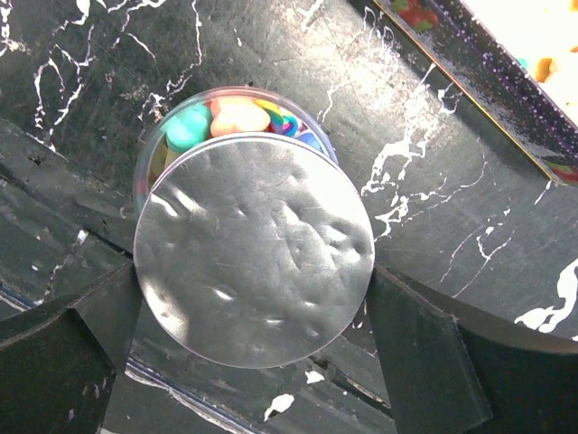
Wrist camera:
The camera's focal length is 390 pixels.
What width must the gripper clear to close on the round silver lid in inches? Just the number.
3.1
Which of these two is further from the camera: the round silver lid, the jar near 187,122?
jar
